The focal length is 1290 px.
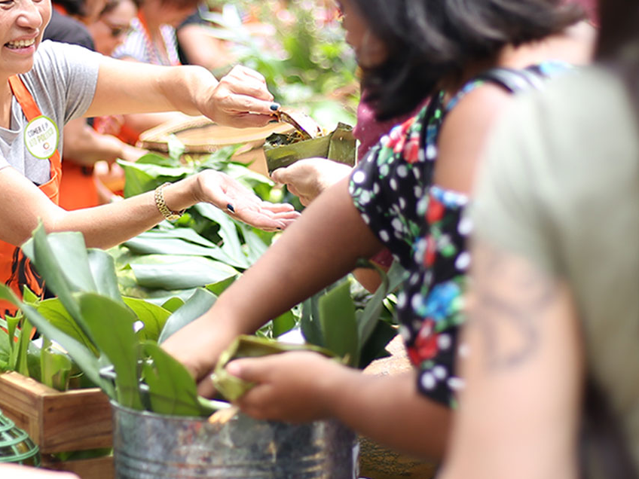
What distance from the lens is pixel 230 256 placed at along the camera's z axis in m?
3.03

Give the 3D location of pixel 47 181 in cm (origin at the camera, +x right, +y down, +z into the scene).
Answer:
(-71, -15, 332)

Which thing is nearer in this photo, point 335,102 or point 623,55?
point 623,55

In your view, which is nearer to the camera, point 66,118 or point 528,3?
point 528,3

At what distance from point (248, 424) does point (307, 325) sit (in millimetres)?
400

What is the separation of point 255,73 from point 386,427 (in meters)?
1.90

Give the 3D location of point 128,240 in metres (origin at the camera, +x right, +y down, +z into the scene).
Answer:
(-0.47, 0.00, 3.12)

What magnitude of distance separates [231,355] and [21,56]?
151cm

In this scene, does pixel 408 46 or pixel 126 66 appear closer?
pixel 408 46

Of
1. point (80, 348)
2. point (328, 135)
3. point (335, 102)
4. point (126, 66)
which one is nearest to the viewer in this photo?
point (80, 348)

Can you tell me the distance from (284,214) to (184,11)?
3.61 metres

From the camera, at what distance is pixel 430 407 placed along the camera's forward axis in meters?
1.48

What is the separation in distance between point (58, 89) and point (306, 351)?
1886mm

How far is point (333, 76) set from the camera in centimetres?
675

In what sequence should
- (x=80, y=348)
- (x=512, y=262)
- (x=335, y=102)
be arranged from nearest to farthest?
1. (x=512, y=262)
2. (x=80, y=348)
3. (x=335, y=102)

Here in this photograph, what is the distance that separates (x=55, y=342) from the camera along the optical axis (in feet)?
6.81

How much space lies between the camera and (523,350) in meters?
1.11

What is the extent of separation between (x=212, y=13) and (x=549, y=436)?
856 centimetres

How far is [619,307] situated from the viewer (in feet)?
3.65

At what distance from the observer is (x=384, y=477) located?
2694 millimetres

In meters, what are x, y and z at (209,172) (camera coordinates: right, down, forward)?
(-0.24, -0.14, 2.77)

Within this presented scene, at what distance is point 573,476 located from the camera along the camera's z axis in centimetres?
113

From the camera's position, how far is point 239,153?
13.8 ft
